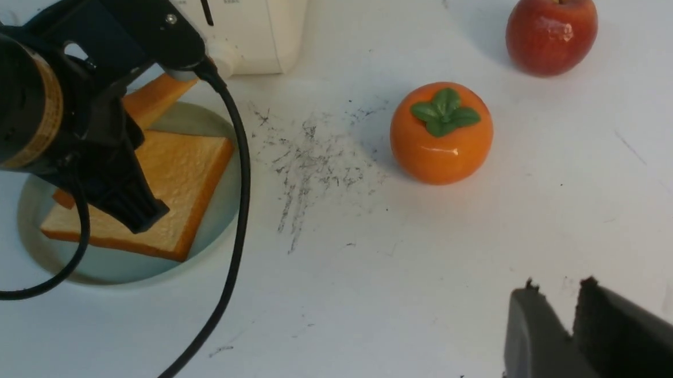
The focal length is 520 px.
the spot at pixel (312, 218) depth from viewpoint: 43.4 cm.
the pale plate seen at (120, 272) depth from viewpoint: 40.6 cm.
the spot at pixel (77, 112) depth from viewpoint: 22.8 cm.
the spot at pixel (162, 263) depth from viewpoint: 40.9 cm.
the spot at pixel (182, 53) depth from viewpoint: 23.5 cm.
